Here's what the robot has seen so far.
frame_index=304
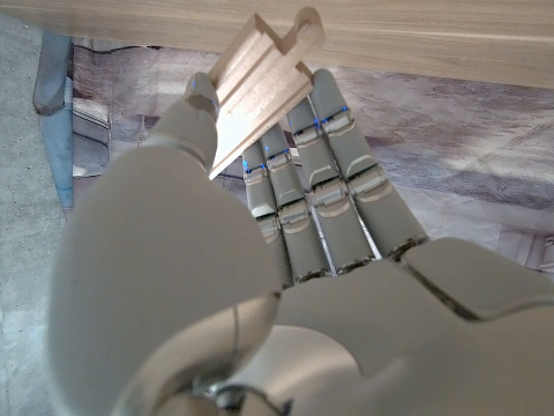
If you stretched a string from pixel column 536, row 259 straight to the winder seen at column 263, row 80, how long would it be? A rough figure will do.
The distance is about 559 millimeters.
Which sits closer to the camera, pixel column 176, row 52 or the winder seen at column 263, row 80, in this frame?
The winder seen at column 263, row 80, I think.
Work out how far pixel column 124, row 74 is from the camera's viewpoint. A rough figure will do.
Looks like 755 millimeters.
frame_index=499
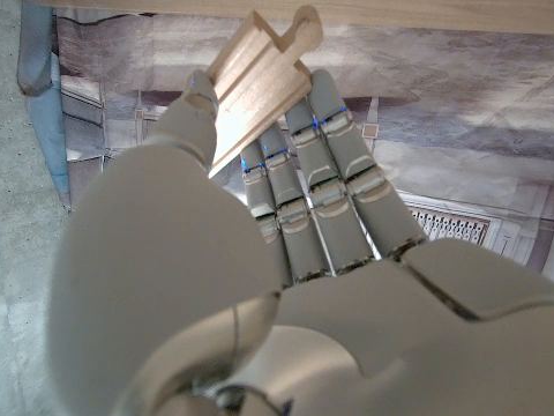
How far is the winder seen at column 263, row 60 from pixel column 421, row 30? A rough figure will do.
Just about 519 millimeters.
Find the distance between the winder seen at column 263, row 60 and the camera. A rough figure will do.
Roughly 116 millimeters.
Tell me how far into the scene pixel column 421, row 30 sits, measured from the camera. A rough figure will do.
It's about 489 millimeters away.
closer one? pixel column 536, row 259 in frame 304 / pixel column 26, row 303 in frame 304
Going with pixel column 536, row 259 in frame 304.
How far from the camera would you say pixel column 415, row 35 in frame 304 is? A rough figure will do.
Maybe 356 millimeters.
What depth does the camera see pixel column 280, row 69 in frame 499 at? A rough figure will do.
119 millimeters, roughly.
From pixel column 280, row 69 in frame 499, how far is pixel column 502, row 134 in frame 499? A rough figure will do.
They're about 522 millimeters apart.
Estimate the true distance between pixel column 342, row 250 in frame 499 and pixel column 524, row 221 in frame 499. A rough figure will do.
About 545 millimeters apart.
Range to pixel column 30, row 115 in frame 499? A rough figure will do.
Looks like 755 millimeters.
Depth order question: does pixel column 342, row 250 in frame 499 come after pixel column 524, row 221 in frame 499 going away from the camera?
no
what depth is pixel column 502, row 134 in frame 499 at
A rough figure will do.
It's roughly 463 millimeters from the lens.
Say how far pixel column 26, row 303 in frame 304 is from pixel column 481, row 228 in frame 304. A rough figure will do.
They're about 1345 millimeters apart.
